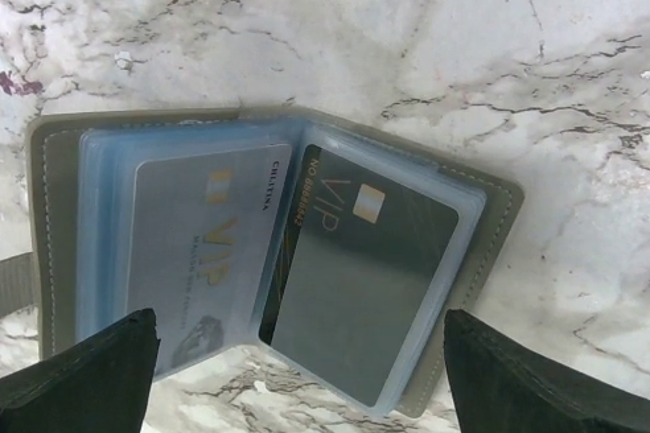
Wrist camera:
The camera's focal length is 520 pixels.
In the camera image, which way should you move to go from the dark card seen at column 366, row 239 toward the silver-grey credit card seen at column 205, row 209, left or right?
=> Left
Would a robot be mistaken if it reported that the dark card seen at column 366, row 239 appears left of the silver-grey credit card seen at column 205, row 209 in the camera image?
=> Yes
